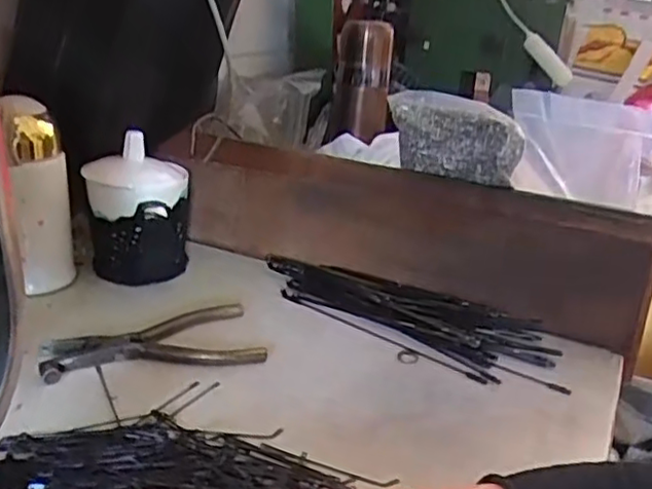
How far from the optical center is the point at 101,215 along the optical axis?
0.588m

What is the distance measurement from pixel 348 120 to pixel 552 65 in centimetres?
30.3

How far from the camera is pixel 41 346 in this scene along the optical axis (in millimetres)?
494

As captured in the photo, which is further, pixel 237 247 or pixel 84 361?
pixel 237 247

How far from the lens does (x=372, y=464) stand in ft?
1.328

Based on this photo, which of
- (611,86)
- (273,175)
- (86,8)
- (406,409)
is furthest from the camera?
(611,86)

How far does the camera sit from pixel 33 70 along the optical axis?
0.605m

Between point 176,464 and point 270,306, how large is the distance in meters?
0.217

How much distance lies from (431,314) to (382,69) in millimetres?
308

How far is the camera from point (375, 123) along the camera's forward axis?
766mm

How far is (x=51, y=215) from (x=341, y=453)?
1.079 feet

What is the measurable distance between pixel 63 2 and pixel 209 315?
0.289 m

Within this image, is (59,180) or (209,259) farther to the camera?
(209,259)

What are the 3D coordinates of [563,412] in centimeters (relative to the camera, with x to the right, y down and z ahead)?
(16.8, 11.9, 47.7)

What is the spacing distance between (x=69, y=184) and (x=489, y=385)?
1.263 feet

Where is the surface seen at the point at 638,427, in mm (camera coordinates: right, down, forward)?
(340, 200, 732)

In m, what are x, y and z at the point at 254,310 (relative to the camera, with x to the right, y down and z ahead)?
(-0.061, 0.056, 0.572)

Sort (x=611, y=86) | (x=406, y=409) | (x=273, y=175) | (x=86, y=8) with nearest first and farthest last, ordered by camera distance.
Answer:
(x=406, y=409), (x=86, y=8), (x=273, y=175), (x=611, y=86)

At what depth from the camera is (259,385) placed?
471 millimetres

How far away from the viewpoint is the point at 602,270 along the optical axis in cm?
55.3

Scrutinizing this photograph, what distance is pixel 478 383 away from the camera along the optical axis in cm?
49.8

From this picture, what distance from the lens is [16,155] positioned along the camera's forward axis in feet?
1.796

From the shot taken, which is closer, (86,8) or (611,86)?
(86,8)
